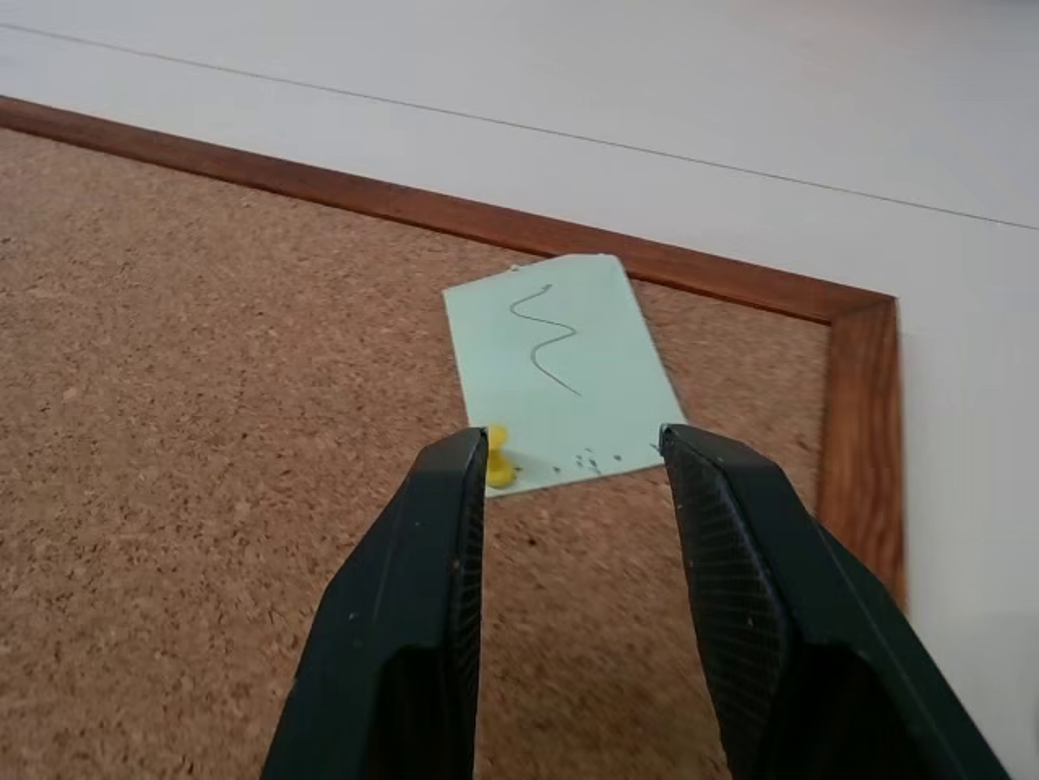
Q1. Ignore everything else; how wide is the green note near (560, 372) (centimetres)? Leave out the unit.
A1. 5.3

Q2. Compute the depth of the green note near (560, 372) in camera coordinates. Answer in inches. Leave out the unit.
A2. 6.5

